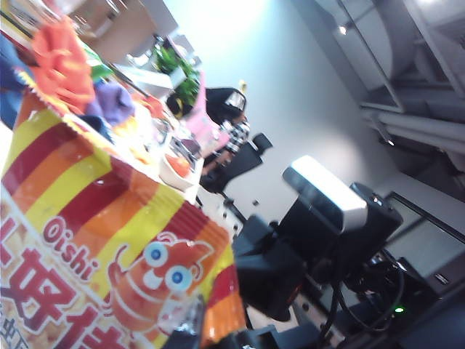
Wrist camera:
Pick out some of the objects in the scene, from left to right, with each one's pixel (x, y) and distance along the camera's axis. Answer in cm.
orange cloth: [62, 75]; 68.8 cm
purple cloth: [112, 102]; 83.3 cm
cardboard box: [115, 35]; 112.3 cm
orange cloth: [151, 102]; 115.2 cm
white bowl: [167, 174]; 98.4 cm
green potted plant: [168, 61]; 143.4 cm
pink plastic object: [209, 136]; 139.0 cm
black office chair: [248, 157]; 358.6 cm

